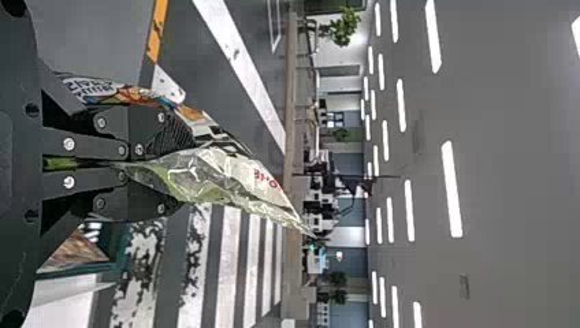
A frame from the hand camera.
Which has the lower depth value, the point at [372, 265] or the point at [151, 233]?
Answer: point at [151, 233]
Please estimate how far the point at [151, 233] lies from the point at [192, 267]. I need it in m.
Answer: 0.67
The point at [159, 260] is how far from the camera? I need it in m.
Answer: 1.99
